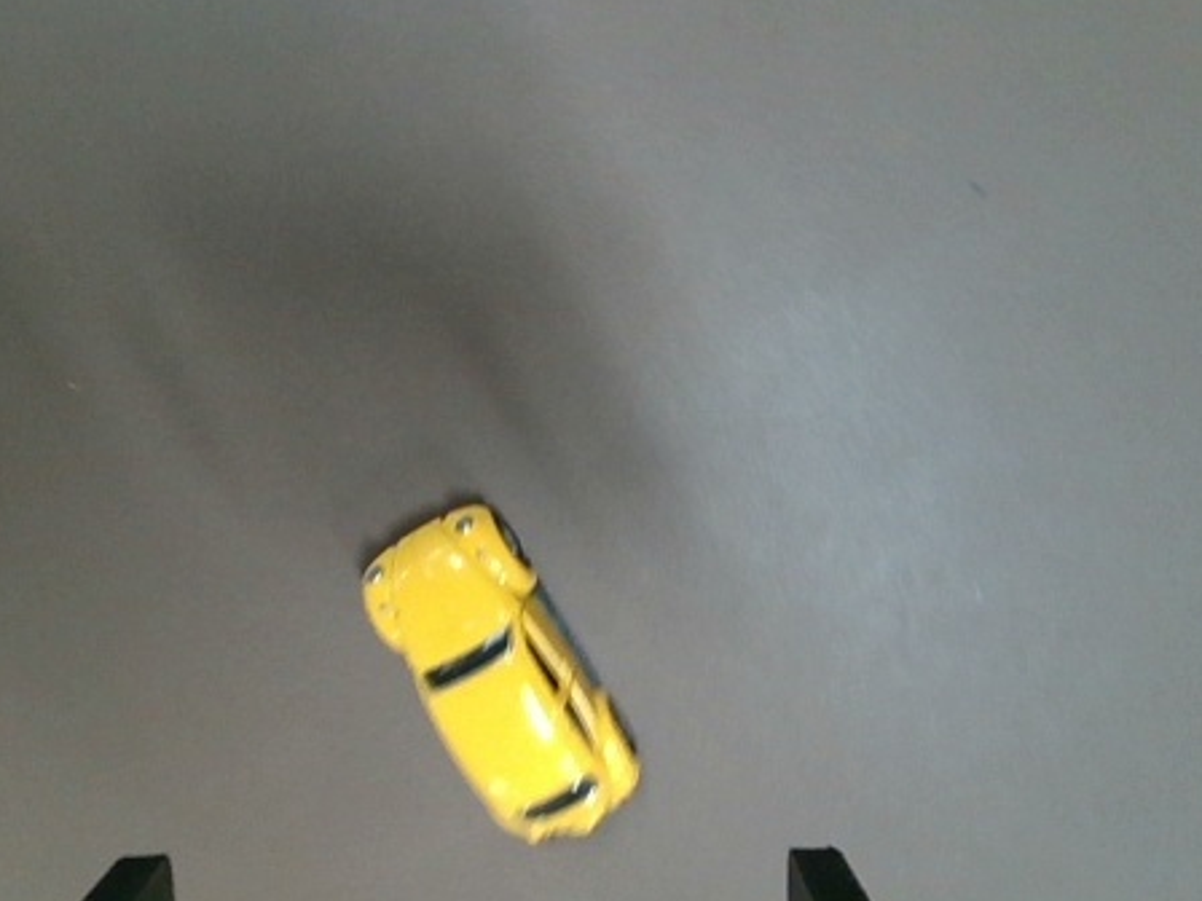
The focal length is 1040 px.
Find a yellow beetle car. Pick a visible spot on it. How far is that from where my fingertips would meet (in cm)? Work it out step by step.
Where the fingertips would meet: at (485, 864), depth ≈ 16.4 cm
Yellow beetle car: at (454, 602), depth ≈ 28.0 cm
Forward = object depth - fingertip depth = 28.0 - 16.4 = 11.6 cm
Right of the fingertips ≈ -1.6 cm
Down from the fingertips ≈ -2.9 cm
Straight-line distance = sqrt(forward^2 + right^2 + down^2) = sqrt(11.6^2 + (-1.6)^2 + (-2.9)^2) = 12.1 cm
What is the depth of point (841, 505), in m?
0.302
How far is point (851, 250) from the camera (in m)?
0.290
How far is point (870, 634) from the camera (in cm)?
30.9
